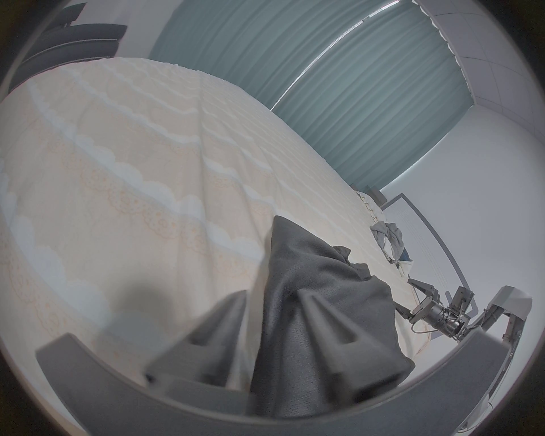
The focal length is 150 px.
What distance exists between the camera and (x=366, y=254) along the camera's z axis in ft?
1.191

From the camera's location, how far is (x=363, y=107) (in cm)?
113.2

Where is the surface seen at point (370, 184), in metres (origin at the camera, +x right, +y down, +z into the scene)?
(1.329, -0.457, 1.731)

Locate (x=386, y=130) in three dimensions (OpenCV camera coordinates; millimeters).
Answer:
(1290, -983, 1224)

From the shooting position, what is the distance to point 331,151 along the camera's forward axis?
4.956ft

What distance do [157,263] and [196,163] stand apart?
3.79 inches

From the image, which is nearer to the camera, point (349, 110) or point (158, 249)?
point (158, 249)

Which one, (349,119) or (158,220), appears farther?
(349,119)

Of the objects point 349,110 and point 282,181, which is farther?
point 349,110

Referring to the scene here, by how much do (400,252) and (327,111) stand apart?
1417 millimetres

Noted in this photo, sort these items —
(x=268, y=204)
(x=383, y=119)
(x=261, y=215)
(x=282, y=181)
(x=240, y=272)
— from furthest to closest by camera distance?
1. (x=383, y=119)
2. (x=282, y=181)
3. (x=268, y=204)
4. (x=261, y=215)
5. (x=240, y=272)

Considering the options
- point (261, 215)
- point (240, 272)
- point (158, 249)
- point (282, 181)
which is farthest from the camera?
point (282, 181)

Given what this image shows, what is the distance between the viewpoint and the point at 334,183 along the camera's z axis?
684 millimetres

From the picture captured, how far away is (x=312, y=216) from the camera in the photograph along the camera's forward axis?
246 mm

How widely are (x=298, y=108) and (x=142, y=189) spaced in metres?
1.630

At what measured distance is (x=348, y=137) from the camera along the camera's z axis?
4.517 ft

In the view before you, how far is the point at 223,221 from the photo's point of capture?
0.370 feet

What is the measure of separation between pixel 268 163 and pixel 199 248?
0.198 metres

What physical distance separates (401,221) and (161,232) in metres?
1.842

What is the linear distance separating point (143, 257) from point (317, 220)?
0.794ft

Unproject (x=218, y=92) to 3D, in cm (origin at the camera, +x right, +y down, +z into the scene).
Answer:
(-17.3, -41.3, 37.6)

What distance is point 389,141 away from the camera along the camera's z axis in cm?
129.9

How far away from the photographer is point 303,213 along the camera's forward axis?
0.226 metres
